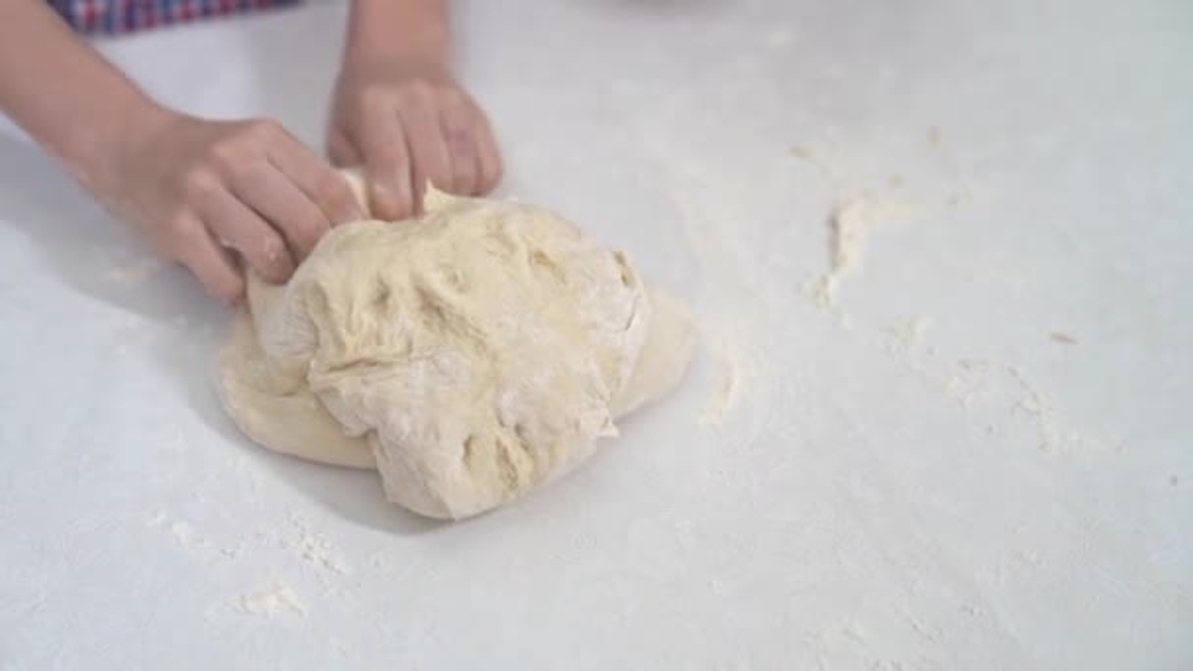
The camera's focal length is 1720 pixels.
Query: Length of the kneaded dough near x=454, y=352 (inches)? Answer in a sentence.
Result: It's about 9.8 inches long.
